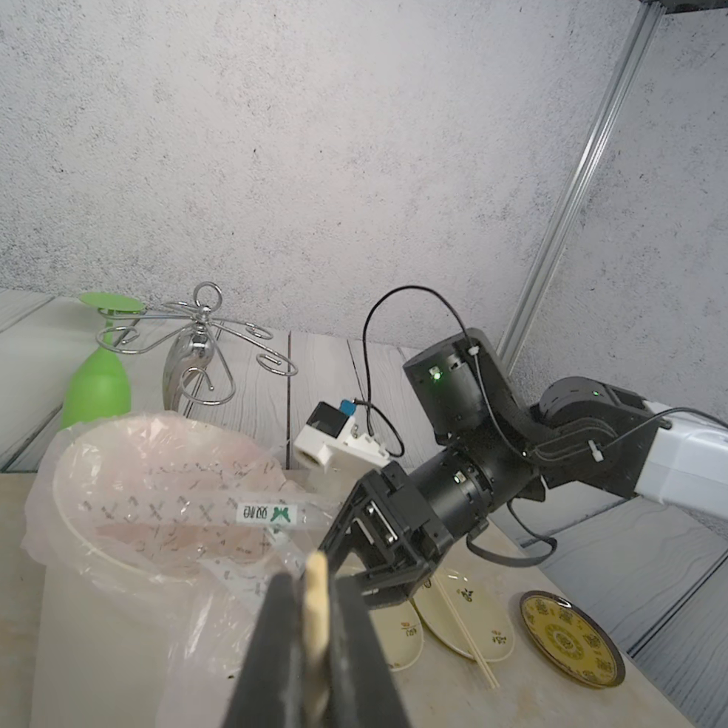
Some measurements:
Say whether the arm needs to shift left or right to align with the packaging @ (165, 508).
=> left
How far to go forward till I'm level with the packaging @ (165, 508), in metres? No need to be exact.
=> 0.23 m
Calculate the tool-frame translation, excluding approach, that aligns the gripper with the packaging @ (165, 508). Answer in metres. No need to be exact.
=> 0.11 m to the left, then 0.23 m down
